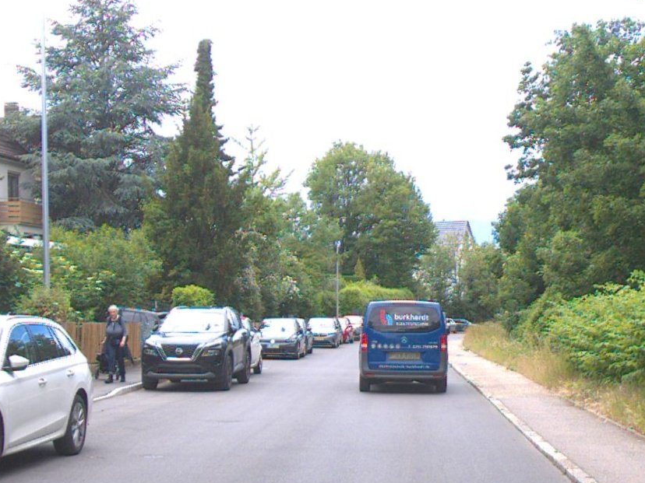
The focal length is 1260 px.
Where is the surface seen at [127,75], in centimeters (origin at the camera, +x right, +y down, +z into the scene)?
(-942, -765, 6214)

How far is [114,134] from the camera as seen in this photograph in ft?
209

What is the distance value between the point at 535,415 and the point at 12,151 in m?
47.3

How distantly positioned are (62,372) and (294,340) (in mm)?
32537

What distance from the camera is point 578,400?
22.0m

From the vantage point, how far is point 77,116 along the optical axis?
2493 inches

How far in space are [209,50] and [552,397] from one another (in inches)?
1920

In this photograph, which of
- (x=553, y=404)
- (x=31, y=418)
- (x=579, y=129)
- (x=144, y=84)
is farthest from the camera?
(x=144, y=84)

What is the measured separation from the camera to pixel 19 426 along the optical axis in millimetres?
12010

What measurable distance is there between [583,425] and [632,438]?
220 cm

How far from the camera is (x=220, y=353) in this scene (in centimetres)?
2635

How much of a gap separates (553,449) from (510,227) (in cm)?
5582

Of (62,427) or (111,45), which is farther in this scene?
(111,45)

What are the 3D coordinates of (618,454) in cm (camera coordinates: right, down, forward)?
(325, 224, 1357)

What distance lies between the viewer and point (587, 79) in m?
37.7

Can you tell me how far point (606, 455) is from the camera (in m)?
13.6

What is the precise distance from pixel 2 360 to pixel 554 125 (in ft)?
93.4

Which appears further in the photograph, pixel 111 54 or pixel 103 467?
pixel 111 54

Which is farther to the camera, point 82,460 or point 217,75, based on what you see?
point 217,75

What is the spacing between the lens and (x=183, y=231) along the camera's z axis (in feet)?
160

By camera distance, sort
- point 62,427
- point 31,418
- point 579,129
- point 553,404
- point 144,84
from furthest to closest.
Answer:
point 144,84
point 579,129
point 553,404
point 62,427
point 31,418

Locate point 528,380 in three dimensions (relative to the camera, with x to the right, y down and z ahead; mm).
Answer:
(4902, 3146, 29554)

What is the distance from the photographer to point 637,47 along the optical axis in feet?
122
